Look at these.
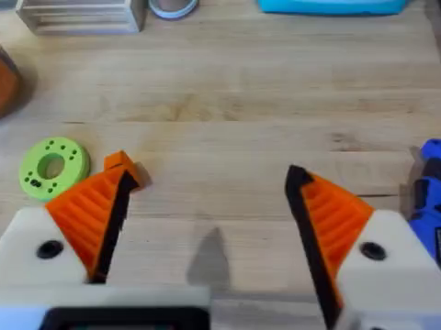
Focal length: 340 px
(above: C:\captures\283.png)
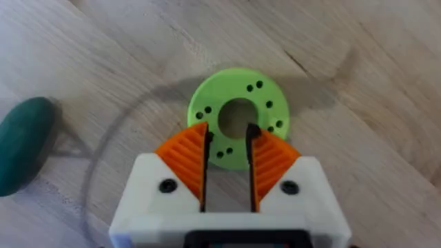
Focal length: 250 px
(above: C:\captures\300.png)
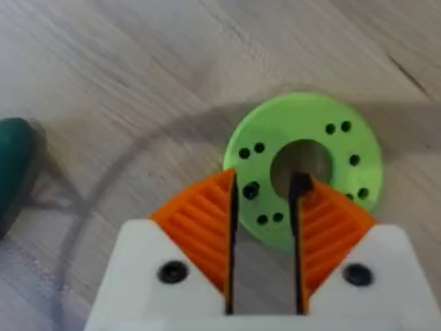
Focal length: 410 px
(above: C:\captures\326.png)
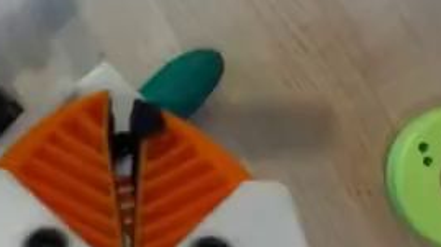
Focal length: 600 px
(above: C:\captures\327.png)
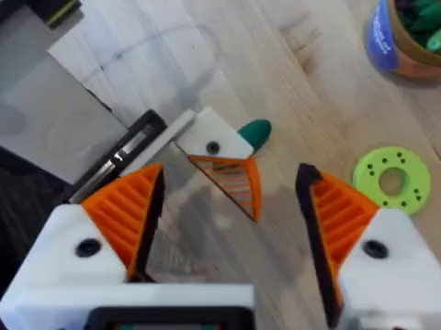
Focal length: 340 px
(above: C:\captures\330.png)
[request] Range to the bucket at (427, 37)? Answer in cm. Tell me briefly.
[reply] Roughly 35.1 cm from the viewpoint.
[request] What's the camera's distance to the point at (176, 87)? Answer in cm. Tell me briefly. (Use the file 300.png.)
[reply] 22.5 cm.
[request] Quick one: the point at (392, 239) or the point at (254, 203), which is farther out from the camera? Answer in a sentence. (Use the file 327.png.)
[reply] The point at (392, 239) sits farther back.
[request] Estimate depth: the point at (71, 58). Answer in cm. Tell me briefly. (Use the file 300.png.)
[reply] Depth: 21.6 cm.
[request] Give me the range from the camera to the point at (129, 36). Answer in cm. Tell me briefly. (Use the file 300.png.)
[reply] 21.8 cm, roughly.
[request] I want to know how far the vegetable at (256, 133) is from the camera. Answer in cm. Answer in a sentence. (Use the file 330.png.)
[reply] I'd estimate 40.6 cm.
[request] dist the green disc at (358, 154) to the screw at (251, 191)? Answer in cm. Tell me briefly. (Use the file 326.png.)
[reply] About 5.7 cm.
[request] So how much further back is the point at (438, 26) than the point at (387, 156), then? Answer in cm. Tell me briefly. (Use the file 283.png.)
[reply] by 6.8 cm
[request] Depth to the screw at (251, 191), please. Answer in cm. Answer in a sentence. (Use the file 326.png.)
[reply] It's about 20.8 cm away.
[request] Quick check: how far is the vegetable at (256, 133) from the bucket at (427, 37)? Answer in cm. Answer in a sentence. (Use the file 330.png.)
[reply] They're about 20.9 cm apart.
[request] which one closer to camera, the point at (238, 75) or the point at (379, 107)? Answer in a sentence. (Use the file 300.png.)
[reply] The point at (238, 75) is closer.
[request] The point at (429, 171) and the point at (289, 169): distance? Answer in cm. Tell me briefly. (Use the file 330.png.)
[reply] Approximately 17.4 cm.
